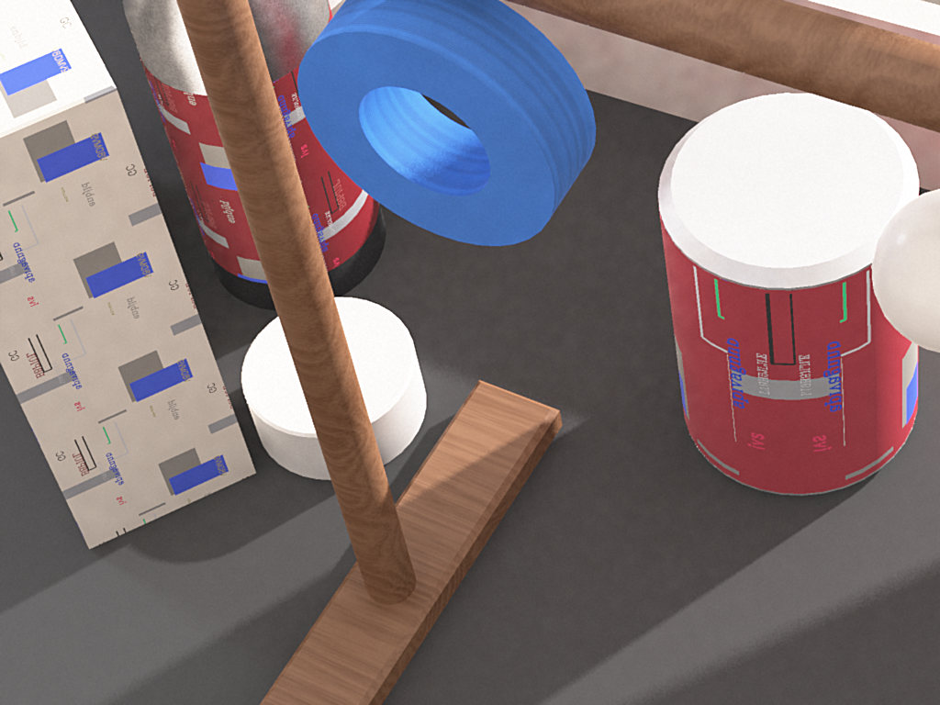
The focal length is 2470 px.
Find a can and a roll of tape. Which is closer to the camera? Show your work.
Can: at (788, 291), depth ~ 68.4 cm
Roll of tape: at (428, 148), depth ~ 54.3 cm
Comparison: 54.3 < 68.4
Answer: roll of tape
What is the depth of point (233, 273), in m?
0.835
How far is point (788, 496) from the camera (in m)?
0.768
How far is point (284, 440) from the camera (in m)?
0.784
